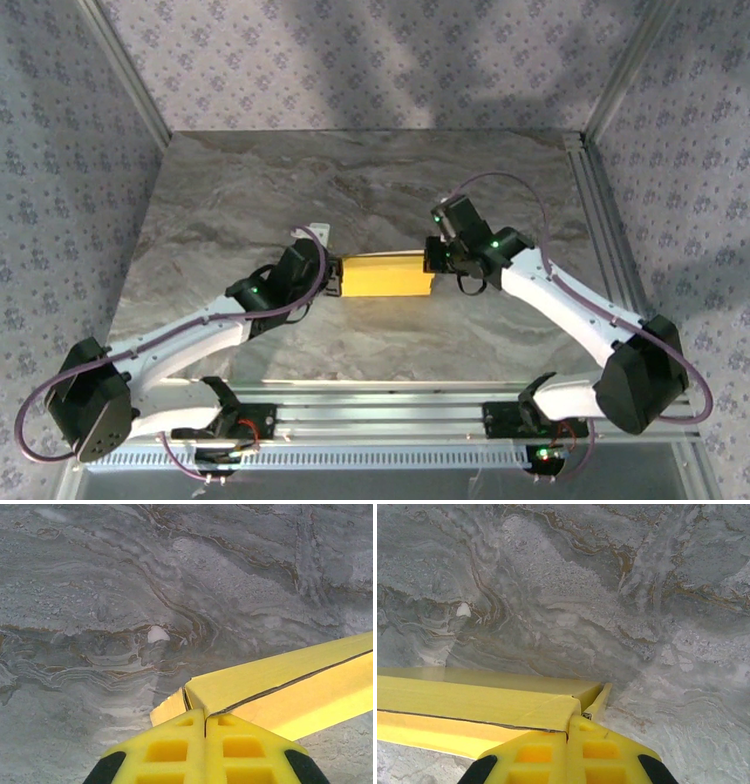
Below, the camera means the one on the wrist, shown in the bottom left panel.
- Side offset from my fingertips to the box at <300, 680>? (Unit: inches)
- 1.6 in right
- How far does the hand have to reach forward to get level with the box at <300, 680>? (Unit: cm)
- 1.9 cm
